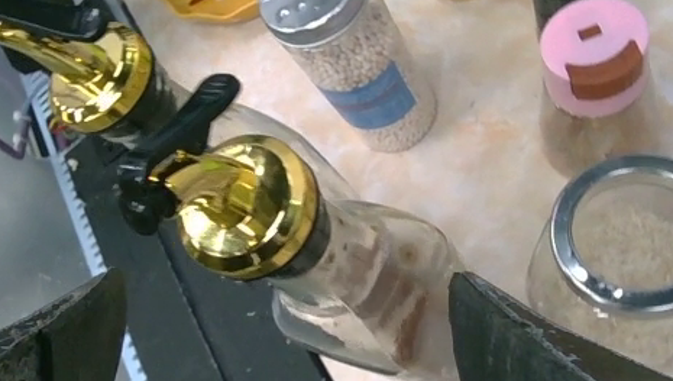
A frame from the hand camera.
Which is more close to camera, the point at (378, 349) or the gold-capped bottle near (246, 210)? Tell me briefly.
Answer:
Looks like the gold-capped bottle near (246, 210).
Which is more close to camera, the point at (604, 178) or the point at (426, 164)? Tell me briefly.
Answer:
Looks like the point at (604, 178).
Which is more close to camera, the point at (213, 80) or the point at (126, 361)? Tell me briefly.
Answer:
Looks like the point at (213, 80).
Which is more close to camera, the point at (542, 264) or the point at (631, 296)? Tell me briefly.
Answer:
Looks like the point at (631, 296).
